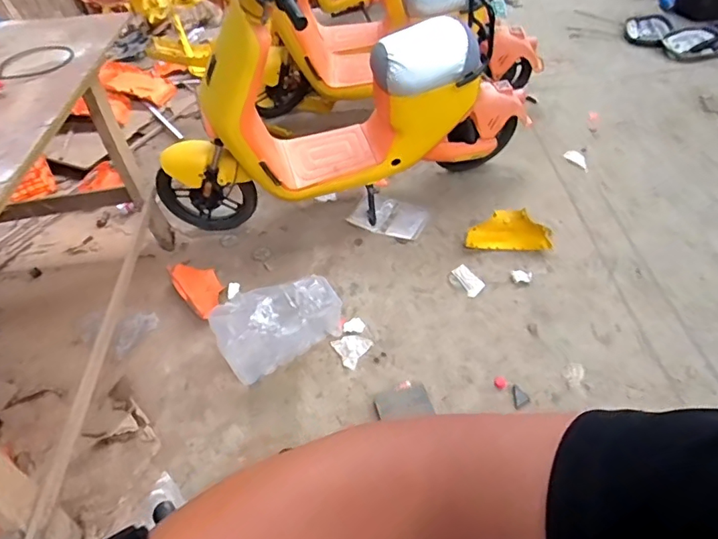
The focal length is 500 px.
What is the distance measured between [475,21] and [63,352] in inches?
71.82

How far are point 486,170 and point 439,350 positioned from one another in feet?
2.974

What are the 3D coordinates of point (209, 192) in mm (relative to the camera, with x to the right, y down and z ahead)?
(-547, -281, 1834)

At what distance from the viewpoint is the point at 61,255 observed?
6.824ft

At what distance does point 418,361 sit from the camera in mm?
1565

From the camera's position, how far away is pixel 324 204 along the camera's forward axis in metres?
2.131

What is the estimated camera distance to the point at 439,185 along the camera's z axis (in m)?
2.144

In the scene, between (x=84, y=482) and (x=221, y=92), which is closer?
(x=84, y=482)

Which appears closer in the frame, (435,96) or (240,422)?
(240,422)

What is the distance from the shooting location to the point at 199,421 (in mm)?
1471

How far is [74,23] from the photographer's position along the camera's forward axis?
1605 mm

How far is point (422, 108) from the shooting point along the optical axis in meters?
1.722

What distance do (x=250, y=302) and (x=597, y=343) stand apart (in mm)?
1084

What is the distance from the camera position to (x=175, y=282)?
5.633 feet

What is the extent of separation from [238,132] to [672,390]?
4.596ft

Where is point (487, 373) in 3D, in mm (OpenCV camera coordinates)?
(383, 307, 1502)

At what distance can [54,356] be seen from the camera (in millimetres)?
1733

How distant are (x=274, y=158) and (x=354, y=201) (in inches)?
16.36

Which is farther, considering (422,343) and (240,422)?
(422,343)

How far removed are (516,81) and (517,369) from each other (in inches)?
55.75

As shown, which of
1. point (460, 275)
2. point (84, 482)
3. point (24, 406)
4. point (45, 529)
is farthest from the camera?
point (460, 275)

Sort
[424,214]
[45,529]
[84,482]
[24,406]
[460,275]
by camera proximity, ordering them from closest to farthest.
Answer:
[45,529]
[84,482]
[24,406]
[460,275]
[424,214]

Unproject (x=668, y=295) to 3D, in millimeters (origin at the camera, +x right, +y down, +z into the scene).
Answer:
(1068, 91, 1758)
